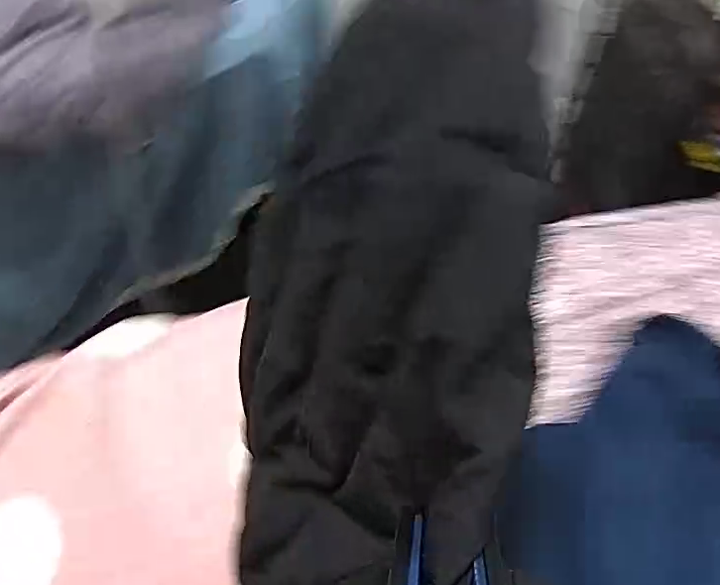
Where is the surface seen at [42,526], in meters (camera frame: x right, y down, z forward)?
(-0.206, 0.138, 0.328)

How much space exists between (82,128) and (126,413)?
1.153ft

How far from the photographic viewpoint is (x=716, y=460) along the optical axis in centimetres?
24.1

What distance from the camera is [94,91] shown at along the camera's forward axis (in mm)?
574

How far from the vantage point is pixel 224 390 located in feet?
1.286

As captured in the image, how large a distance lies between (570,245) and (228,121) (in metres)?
0.426

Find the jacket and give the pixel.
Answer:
(392, 285)

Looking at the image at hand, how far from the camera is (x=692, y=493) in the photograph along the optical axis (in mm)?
230

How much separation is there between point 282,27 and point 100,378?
48.7cm

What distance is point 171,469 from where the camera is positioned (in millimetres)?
356

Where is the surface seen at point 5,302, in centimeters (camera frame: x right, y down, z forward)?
(-53.9, -0.2, 81.3)

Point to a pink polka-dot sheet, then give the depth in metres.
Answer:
(46, 441), 0.368 metres

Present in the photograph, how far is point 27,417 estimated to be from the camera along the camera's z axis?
0.382 m

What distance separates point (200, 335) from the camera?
42.4 centimetres

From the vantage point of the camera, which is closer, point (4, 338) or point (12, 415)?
point (12, 415)

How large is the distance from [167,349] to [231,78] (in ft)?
1.169

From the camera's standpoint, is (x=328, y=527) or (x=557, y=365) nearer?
(x=328, y=527)

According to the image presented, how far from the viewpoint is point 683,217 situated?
48.8 cm

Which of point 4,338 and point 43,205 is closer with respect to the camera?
point 43,205
